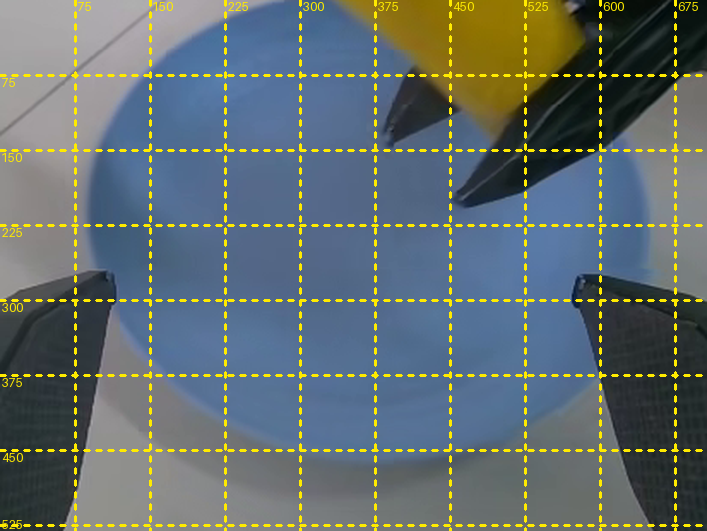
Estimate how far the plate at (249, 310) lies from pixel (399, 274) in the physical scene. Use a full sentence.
Pixel (399, 274) and the plate at (249, 310) are 52 millimeters apart.

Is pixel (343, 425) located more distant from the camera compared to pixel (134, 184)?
No

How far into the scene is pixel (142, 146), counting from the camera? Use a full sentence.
In camera coordinates, pixel (142, 146) has a depth of 245 millimeters.

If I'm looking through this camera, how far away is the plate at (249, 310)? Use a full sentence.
The distance from the camera to the plate at (249, 310) is 219 millimeters.

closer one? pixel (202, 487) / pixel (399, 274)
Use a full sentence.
Comparing pixel (202, 487) and pixel (399, 274), the smaller distance from the camera belongs to pixel (202, 487).

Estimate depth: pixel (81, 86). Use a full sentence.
Relative to the camera, pixel (81, 86) sits at a depth of 273 millimeters.

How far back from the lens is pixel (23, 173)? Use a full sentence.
Pixel (23, 173) sits 251 millimeters from the camera.

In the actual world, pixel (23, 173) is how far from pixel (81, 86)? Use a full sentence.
Pixel (23, 173) and pixel (81, 86) are 48 millimeters apart.

